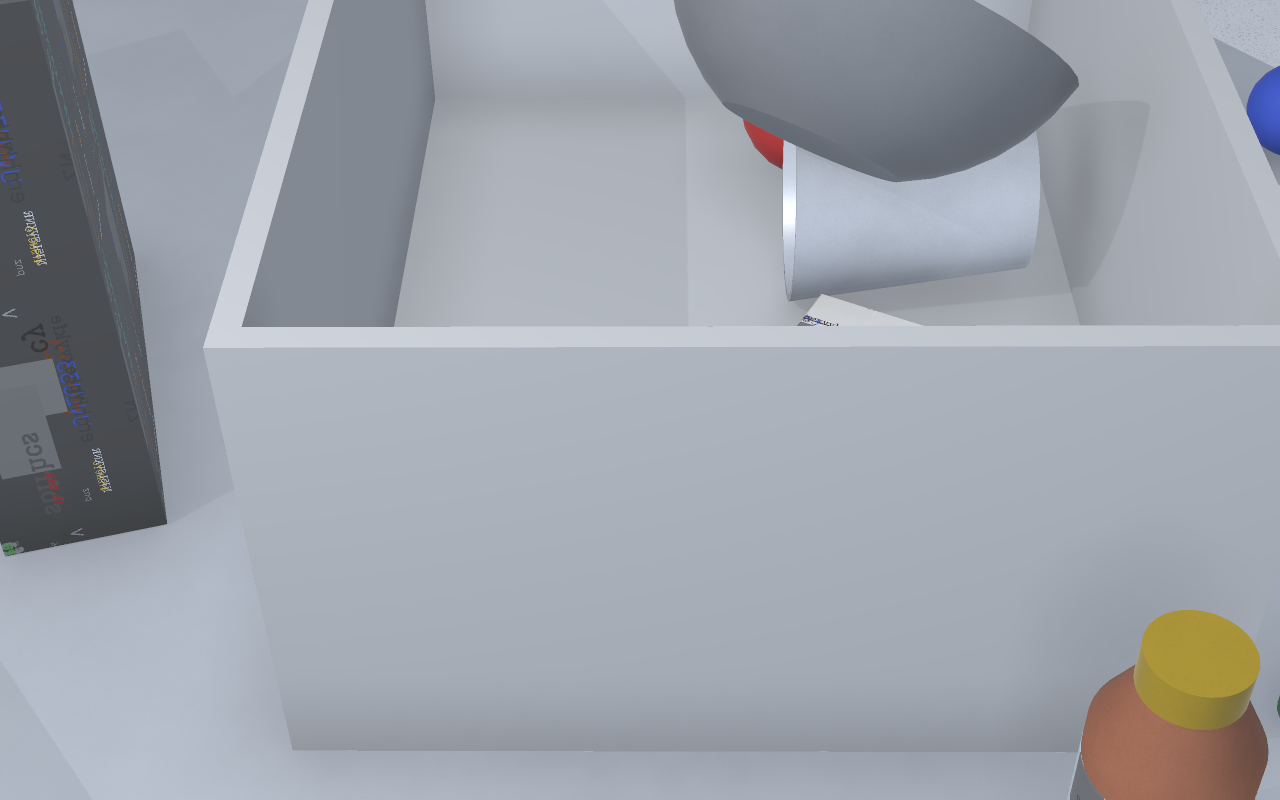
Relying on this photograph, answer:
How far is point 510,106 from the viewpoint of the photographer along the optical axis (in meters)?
0.874

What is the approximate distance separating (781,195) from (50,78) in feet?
1.196

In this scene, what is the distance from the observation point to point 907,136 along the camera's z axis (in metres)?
0.603

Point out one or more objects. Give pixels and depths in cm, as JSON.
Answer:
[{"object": "bowl", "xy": [879, 78], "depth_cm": 58.4}]

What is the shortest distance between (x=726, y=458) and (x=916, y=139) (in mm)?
162

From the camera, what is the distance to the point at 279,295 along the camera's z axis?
0.529m

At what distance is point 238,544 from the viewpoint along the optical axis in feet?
2.161

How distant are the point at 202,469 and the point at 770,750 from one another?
0.249 meters

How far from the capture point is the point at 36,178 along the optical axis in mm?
561

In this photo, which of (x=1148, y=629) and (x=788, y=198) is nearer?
(x=1148, y=629)

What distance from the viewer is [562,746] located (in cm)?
58.5

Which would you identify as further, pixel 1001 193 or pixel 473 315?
pixel 473 315

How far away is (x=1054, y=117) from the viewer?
2.599 feet

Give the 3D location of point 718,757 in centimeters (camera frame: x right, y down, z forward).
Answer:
(2.5, 11.5, 58.4)

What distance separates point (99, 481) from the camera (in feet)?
2.114

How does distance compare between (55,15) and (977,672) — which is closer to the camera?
(977,672)

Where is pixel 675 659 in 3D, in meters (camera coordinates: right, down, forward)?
(0.011, 0.080, 0.556)

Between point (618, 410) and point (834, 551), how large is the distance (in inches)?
3.24
